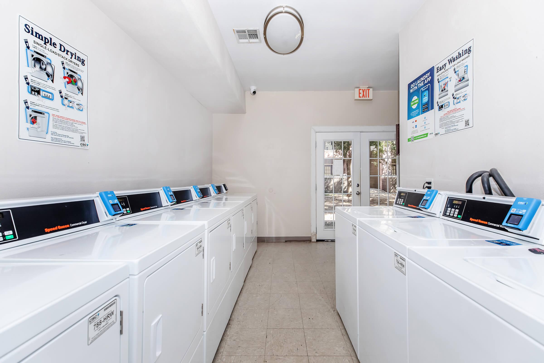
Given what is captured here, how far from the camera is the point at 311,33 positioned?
2277 millimetres

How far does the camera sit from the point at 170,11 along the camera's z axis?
1.47 meters

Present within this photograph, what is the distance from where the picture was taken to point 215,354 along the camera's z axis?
4.66 feet

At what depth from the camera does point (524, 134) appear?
43.2 inches

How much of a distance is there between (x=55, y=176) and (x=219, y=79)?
6.04 ft

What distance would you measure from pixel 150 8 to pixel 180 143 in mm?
1381

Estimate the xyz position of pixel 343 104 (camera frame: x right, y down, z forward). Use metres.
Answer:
(1.23, -1.33, 3.81)

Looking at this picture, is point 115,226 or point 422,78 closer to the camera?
point 115,226

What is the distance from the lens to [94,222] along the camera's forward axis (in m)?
1.04

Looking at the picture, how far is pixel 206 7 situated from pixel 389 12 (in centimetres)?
162

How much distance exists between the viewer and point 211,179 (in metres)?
3.85

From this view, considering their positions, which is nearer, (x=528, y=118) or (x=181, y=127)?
(x=528, y=118)

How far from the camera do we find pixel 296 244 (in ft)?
12.1

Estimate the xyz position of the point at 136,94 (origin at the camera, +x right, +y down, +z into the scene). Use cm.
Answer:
(-111, -71, 179)

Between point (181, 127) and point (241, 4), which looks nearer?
point (241, 4)

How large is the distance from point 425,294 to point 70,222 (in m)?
1.38

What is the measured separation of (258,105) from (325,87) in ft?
3.84

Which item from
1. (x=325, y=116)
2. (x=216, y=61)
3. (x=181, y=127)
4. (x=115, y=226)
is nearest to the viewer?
(x=115, y=226)

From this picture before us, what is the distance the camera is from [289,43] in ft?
7.00

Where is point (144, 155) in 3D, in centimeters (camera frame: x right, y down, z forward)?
(-111, -22, 191)

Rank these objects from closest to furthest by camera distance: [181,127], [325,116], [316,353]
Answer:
[316,353], [181,127], [325,116]

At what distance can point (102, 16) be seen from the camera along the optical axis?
1.47 meters

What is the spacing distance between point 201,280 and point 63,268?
638mm
